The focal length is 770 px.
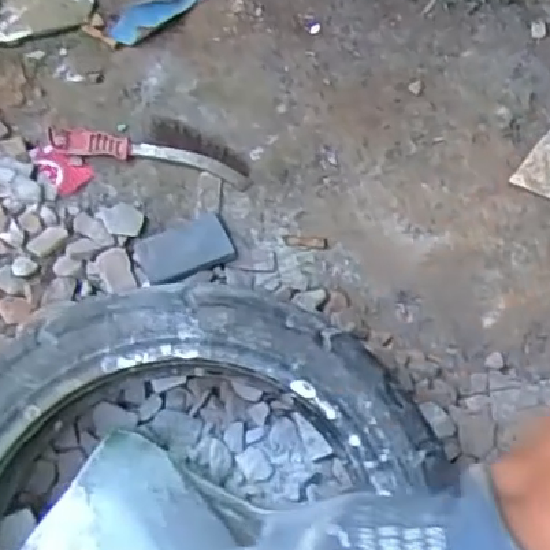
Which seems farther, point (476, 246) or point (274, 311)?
point (476, 246)

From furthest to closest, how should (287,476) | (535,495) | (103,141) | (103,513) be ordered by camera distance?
1. (103,141)
2. (287,476)
3. (103,513)
4. (535,495)

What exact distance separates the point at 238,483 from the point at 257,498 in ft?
0.074

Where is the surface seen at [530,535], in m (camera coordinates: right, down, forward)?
(0.094, 0.096, 0.288)

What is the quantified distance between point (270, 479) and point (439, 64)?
0.480 metres

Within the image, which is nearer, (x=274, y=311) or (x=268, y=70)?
(x=274, y=311)

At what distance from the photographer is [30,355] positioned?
0.636 metres

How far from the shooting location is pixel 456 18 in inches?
33.44

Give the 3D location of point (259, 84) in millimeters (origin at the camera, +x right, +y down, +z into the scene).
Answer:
(-18, -215, 850)

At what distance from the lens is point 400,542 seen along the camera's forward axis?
1.002 feet

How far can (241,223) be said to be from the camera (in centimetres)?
82.6

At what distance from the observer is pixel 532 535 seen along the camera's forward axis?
28.8 centimetres

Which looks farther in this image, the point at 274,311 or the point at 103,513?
the point at 274,311

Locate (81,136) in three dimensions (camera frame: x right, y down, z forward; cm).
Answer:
(-20.8, -15.0, 82.9)

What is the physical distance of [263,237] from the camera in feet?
2.706

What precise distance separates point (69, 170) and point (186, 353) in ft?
0.959

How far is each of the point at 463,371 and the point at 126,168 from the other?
1.360 feet

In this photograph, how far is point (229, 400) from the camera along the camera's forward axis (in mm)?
755

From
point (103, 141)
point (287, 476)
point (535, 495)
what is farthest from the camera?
point (103, 141)

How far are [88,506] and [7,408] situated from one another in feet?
0.481

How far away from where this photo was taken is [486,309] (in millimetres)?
796

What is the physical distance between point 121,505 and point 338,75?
0.528m

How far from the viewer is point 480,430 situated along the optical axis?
75.8 centimetres
